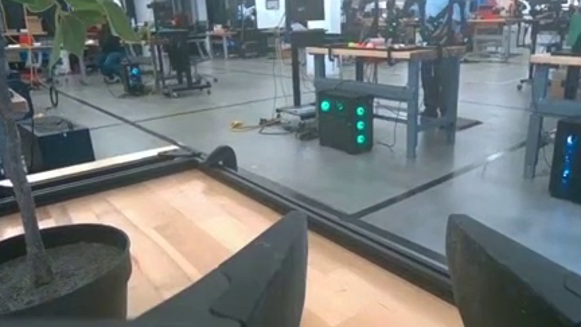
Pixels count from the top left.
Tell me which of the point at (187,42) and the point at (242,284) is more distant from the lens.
The point at (187,42)

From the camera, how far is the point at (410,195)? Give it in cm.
About 245.2 centimeters

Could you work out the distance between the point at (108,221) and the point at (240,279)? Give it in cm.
About 63.1 centimeters

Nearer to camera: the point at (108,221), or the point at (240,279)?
The point at (240,279)

